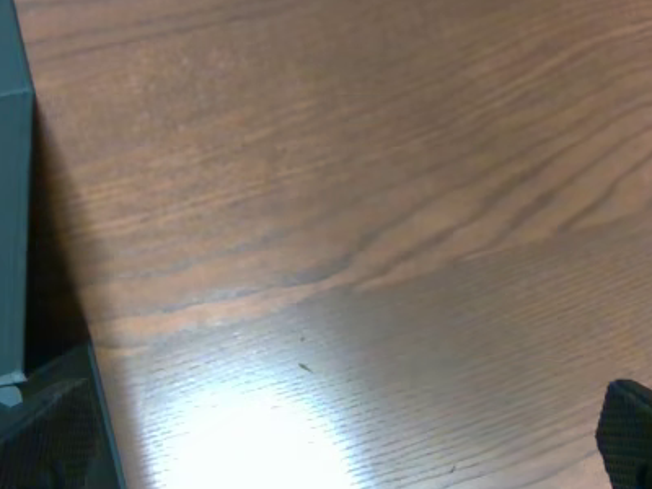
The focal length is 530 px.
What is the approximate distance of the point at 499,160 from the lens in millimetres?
351

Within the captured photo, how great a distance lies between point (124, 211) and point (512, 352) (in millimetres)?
278

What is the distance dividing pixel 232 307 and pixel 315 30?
7.51 inches

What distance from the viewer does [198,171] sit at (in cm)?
34.9

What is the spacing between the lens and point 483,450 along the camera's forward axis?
0.367 metres

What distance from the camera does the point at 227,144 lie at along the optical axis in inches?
13.68

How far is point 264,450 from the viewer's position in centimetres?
36.5

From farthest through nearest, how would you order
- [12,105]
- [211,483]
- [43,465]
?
[211,483]
[12,105]
[43,465]

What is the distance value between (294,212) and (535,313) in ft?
0.587

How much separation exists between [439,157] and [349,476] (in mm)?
227

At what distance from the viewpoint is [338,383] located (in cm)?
36.2

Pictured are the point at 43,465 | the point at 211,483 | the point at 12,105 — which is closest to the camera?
the point at 43,465

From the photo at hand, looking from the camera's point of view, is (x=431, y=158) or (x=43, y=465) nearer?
(x=43, y=465)

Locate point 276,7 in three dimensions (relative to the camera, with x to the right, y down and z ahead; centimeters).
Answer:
(-3.2, -15.5, 34.1)

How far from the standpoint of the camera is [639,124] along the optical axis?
350mm

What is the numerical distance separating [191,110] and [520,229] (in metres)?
0.233

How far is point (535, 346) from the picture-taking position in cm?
36.2

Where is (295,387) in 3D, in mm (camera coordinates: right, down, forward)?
(-20, 96, 361)

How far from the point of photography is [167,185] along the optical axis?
0.349 meters

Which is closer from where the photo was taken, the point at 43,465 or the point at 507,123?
the point at 43,465

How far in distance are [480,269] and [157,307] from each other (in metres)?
0.218

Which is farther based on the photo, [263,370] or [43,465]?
[263,370]

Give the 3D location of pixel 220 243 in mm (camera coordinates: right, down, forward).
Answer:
(-69, -1, 353)
